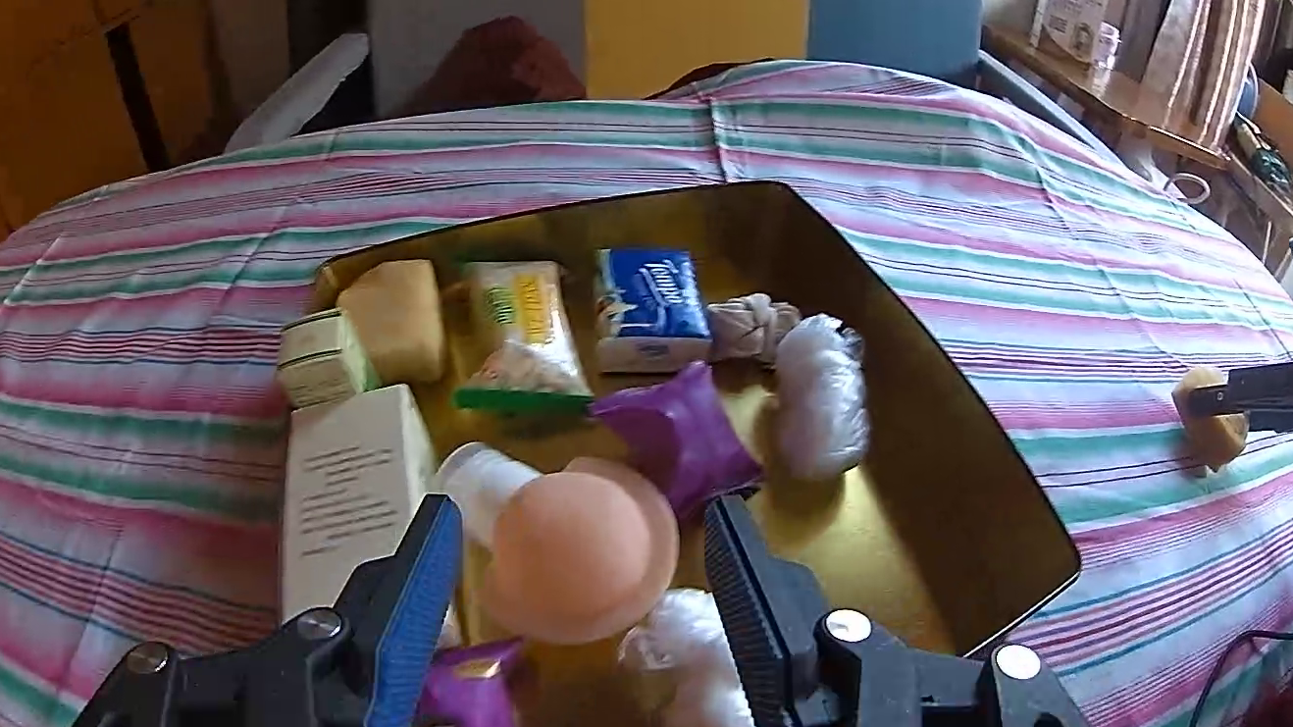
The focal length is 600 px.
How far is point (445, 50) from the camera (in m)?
0.93
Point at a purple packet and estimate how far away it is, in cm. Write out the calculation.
Position in the image: (679, 443)
Edge pixels: (630, 463), (728, 416)
Apparent span = √((728 - 630)² + (463 - 416)²) = 109 px
Physical span ≈ 4.3 cm
Distance = focal length × physical span / apparent span = 600 × 4.3 / 109 = 23.7 cm
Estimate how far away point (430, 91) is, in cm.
95.7
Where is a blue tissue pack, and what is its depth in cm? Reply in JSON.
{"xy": [651, 309], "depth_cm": 28.9}
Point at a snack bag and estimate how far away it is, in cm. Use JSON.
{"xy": [527, 340], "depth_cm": 27.4}
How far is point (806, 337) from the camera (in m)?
0.26
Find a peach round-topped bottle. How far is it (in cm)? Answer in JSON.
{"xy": [576, 561], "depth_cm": 19.5}
